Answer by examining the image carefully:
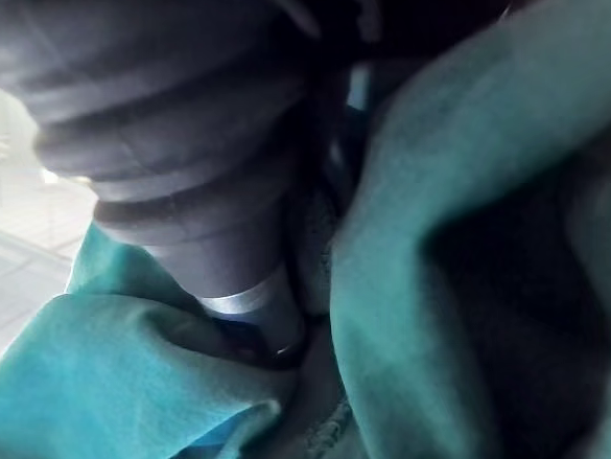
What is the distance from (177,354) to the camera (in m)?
0.068

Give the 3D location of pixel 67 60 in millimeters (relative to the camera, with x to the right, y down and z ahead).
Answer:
(-36, -26, 48)

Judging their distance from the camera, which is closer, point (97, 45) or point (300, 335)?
point (97, 45)

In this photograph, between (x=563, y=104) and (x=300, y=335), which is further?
(x=300, y=335)

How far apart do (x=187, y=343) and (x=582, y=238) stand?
0.084m

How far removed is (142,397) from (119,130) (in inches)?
2.22

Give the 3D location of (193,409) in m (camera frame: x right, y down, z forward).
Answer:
(-0.023, 0.038, 0.064)

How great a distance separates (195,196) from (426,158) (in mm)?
56

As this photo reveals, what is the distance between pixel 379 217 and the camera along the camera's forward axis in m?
0.068

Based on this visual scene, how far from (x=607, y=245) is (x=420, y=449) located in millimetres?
49

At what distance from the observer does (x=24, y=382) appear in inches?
3.36

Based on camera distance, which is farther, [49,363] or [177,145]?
[49,363]

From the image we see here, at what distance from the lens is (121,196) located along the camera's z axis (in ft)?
0.202

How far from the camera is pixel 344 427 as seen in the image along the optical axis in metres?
0.061

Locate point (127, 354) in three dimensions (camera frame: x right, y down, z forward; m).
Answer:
(-0.040, 0.028, 0.069)

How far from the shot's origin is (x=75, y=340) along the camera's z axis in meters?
0.076

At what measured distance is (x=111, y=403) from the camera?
0.235 ft

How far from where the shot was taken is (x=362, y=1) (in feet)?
0.223

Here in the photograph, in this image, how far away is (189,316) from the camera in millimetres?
76

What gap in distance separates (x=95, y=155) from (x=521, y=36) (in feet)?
0.229
